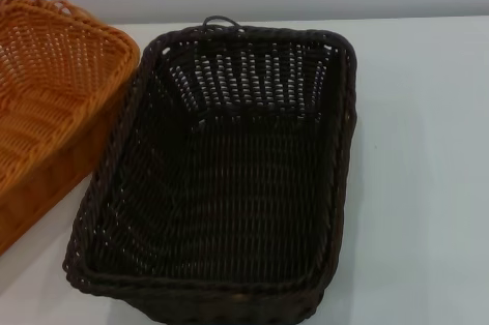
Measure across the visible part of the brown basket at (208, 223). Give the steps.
Actual size ~ 20.4 cm
Opposite edges: (103, 160), (345, 189)
Size in the image = sqrt((345 - 103)**2 + (189 - 160)**2) = 244 px
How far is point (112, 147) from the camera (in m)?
0.537
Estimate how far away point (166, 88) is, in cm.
63.4
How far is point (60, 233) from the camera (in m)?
0.599
